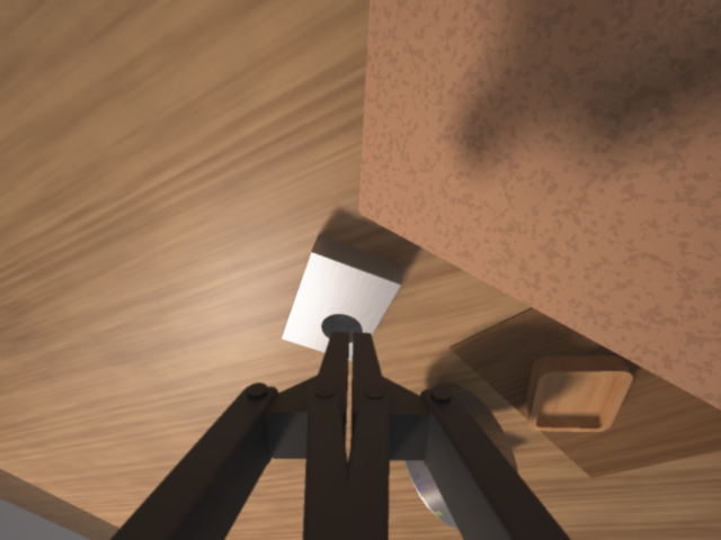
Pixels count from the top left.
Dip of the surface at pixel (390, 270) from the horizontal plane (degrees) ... 90
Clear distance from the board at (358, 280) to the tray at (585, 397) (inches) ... 5
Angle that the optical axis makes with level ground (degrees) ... 53
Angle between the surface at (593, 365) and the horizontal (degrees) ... 90
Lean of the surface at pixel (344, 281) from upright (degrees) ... 90
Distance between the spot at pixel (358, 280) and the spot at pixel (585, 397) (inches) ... 8
